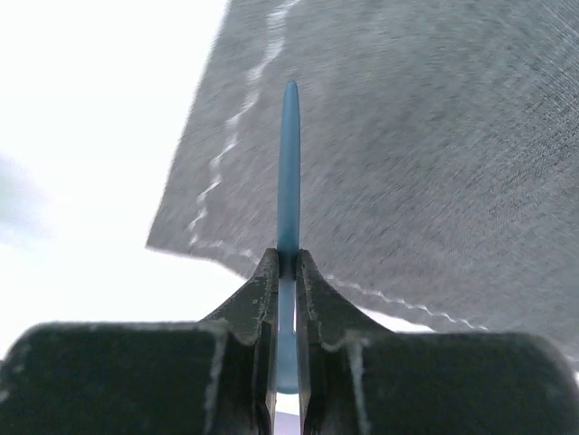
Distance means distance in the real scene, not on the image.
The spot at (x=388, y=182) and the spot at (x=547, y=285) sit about 6.4 inches from each other.
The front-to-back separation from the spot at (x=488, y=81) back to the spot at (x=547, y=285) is 4.1 inches.
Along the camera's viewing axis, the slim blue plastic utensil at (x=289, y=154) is 5.0 inches out.
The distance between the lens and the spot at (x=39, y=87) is 5.9 inches.
